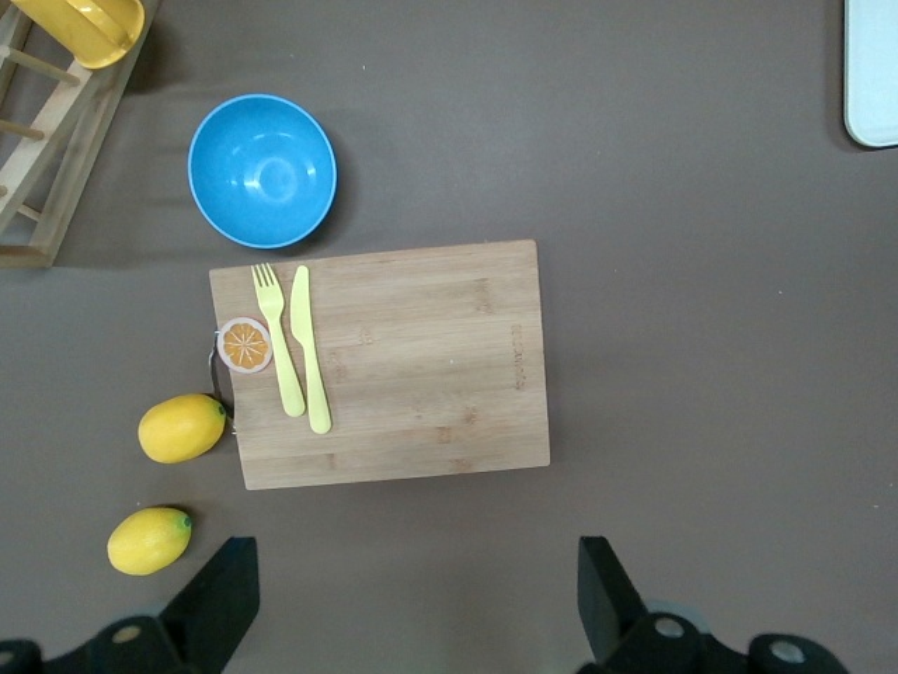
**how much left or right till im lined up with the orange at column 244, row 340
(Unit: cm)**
left 20.4 centimetres

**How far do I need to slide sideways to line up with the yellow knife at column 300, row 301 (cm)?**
left 14.4 centimetres

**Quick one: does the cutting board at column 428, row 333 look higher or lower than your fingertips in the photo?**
higher

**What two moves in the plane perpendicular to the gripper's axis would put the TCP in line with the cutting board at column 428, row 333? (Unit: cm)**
left 1.6 centimetres and up 3.7 centimetres

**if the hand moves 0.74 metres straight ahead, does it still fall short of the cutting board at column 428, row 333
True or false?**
false

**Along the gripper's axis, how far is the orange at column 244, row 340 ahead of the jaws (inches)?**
15.6 inches

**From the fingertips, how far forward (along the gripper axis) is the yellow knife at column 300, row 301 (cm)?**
39.3 centimetres

